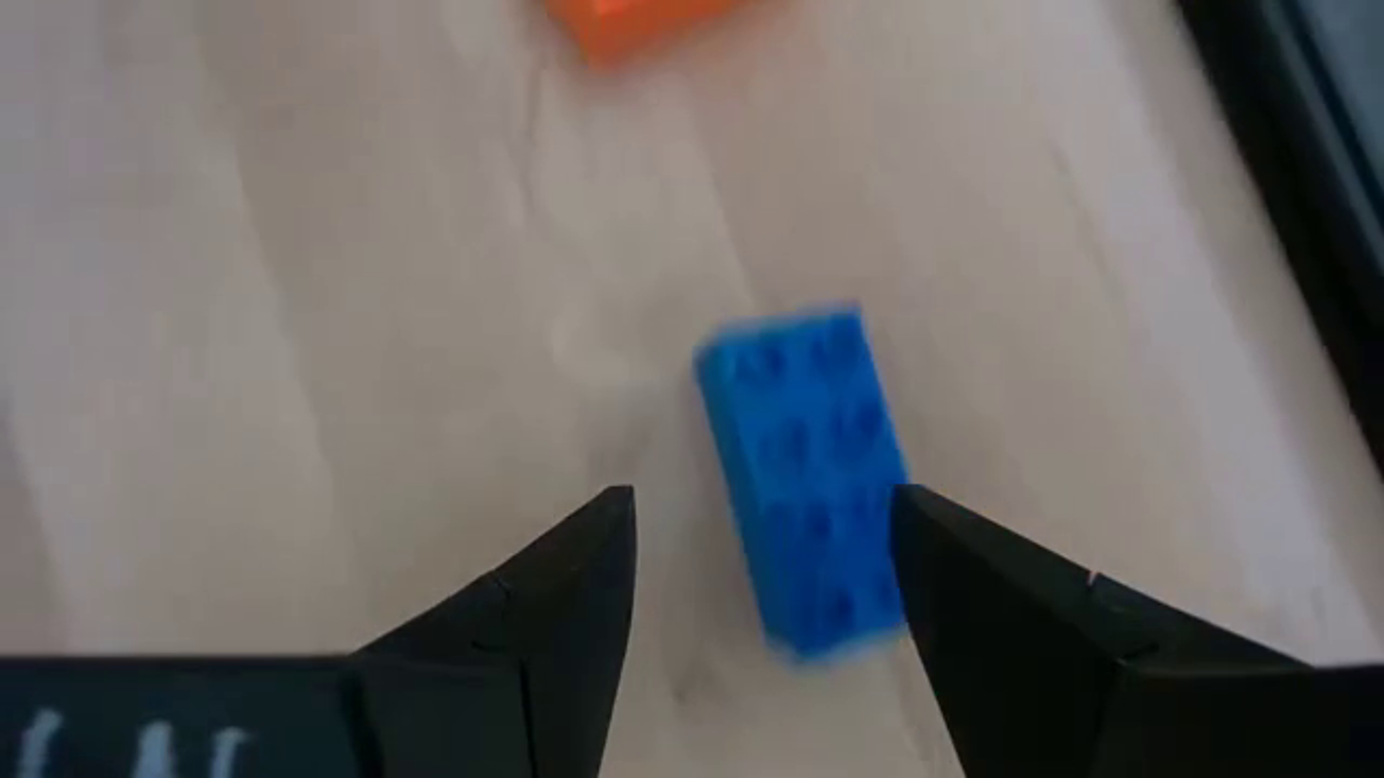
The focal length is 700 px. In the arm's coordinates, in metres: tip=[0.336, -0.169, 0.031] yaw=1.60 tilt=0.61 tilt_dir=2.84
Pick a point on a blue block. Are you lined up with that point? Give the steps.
Blue block: pixel (805, 476)
Going straight down, the gripper lands at: (707, 518)
Offset right in the picture ≈ 0.014 m
Offset up in the picture ≈ 0.007 m
Picture right, in the arm's axes = (cos(yaw), sin(yaw)) = (cos(1.60), sin(1.60)) = (-0.029, 1.000)
Picture up, in the arm's axes = (-sin(yaw), cos(yaw)) = (-1.000, -0.029)
Move = offset right × picture right + offset up × picture up = 0.014 × (-0.029, 1.000) + 0.007 × (-1.000, -0.029) = (-0.007, 0.014) m
Target = tip + move = (0.336, -0.169) + (-0.007, 0.014) = (0.329, -0.155) m
Distance to move = √((-0.007)² + 0.014²) = 0.016 m
Lined up (within 0.02 m)? 0.016 < 0.02, so yes
